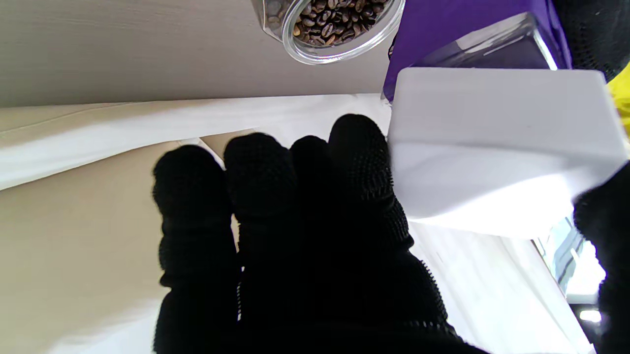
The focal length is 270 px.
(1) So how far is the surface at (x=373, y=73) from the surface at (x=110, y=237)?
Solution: 21.2 inches.
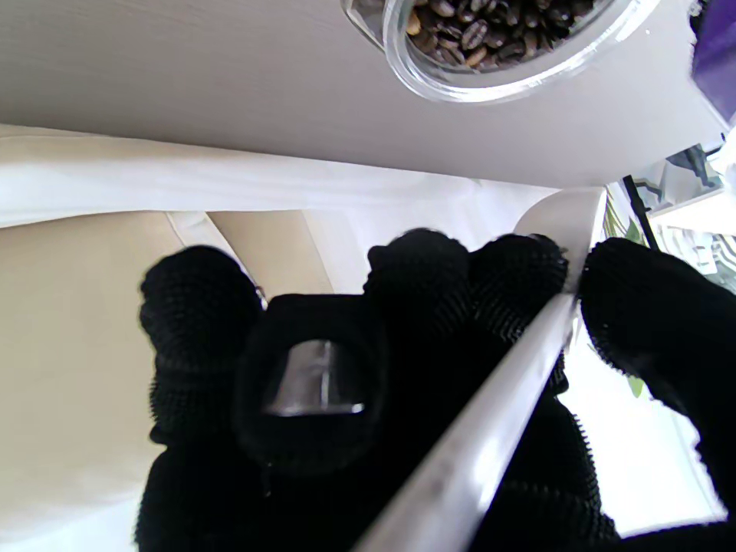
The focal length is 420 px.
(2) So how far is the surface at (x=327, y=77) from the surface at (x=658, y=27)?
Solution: 11.5 inches.
